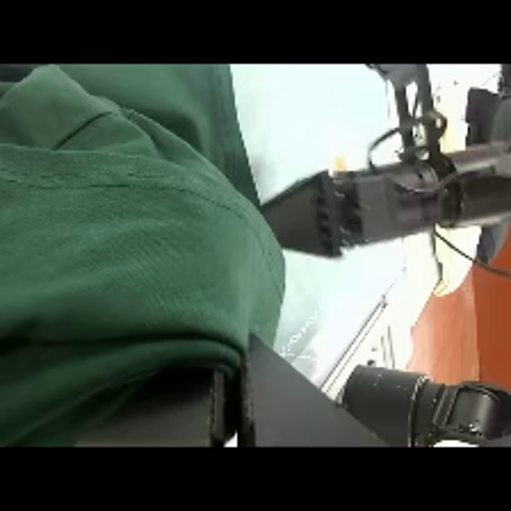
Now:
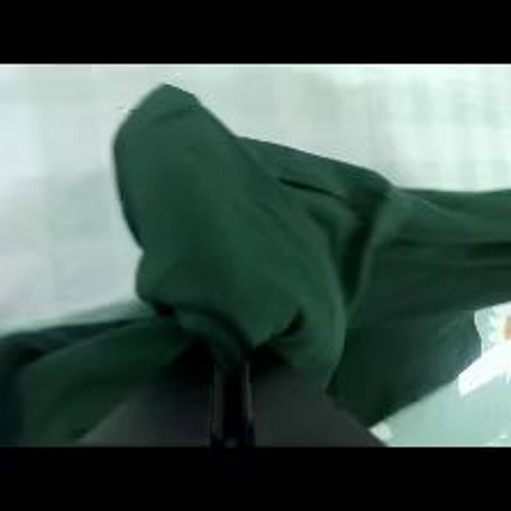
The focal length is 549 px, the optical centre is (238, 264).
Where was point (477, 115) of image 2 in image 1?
out of view
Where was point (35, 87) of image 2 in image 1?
out of view
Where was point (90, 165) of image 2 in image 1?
out of view
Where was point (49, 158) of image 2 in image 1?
out of view
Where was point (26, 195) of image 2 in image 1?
out of view
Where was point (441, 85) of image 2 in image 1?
out of view
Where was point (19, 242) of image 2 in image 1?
out of view
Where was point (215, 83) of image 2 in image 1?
out of view
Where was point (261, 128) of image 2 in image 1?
out of view
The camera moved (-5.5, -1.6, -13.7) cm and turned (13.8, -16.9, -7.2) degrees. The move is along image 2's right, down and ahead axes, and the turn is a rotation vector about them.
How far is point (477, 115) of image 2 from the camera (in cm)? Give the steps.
Match in image 1: out of view, so can't triangulate
Depth by eye ~ 67.5 cm
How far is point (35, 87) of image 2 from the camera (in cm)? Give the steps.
Match in image 1: out of view, so can't triangulate
Depth by eye ~ 31.8 cm
